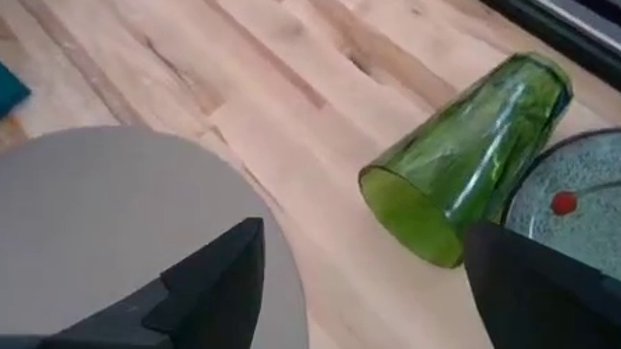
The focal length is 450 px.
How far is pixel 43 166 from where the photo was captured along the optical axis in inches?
16.04

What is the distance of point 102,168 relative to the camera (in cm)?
39.9

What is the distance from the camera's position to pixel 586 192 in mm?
331

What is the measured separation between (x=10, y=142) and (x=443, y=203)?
0.391 m

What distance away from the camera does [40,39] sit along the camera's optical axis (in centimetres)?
47.5

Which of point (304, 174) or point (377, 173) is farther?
point (304, 174)

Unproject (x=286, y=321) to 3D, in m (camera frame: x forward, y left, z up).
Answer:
(0.329, 0.017, -0.106)

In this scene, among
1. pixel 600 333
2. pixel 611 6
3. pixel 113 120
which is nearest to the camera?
pixel 600 333

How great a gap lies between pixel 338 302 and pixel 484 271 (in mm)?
247

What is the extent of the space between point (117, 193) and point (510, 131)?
31.4 centimetres

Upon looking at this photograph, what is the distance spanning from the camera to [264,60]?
16.93 inches

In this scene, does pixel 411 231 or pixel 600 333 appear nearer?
pixel 600 333

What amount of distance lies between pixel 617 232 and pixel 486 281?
0.290 m

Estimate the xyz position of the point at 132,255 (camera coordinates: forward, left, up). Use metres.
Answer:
(0.363, 0.140, -0.063)

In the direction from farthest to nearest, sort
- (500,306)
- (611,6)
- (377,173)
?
(611,6) → (377,173) → (500,306)

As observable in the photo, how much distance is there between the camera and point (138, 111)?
1.383ft

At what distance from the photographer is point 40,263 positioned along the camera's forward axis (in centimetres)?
36.9

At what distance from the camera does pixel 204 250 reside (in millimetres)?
86

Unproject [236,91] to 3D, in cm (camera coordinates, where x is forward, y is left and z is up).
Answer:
(41.9, 6.8, 7.7)

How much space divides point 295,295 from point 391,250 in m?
0.079

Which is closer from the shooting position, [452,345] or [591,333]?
[591,333]

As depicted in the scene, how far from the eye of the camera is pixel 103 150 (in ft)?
1.335

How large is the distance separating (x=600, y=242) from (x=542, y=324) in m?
0.295
